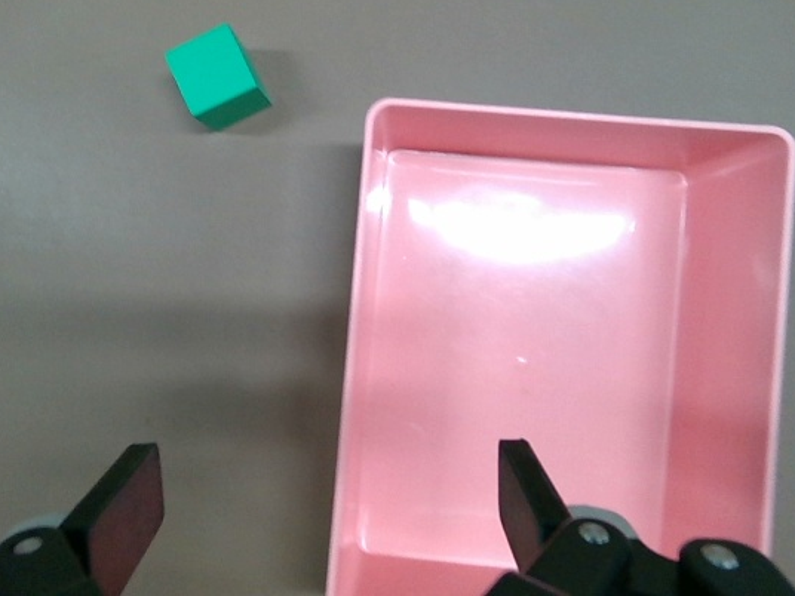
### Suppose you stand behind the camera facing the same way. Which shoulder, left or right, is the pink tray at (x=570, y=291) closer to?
right

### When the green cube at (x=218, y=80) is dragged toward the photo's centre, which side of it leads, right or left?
right

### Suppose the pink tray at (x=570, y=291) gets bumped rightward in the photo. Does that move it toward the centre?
no

